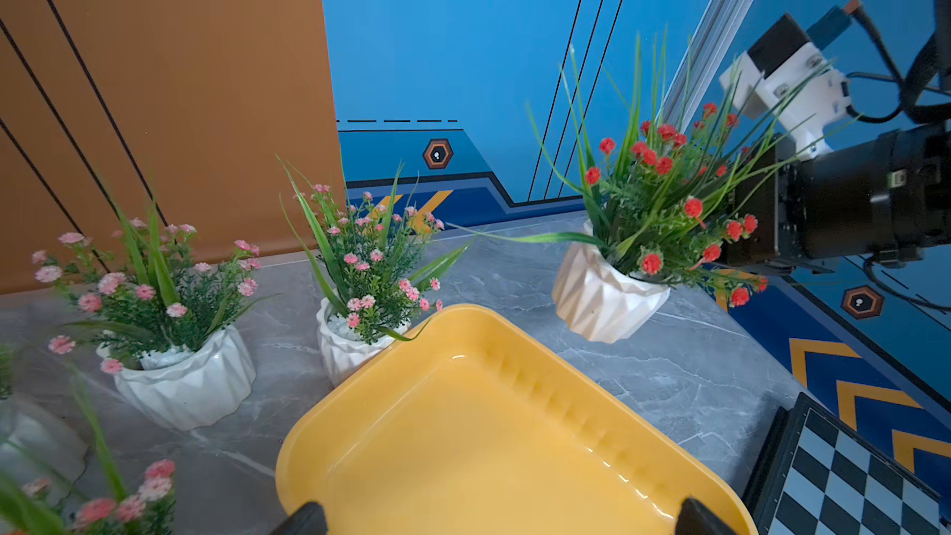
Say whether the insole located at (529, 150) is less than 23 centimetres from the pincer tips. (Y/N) I can't see the insole here.
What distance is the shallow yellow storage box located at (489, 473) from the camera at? Estimated at 35.9 centimetres.
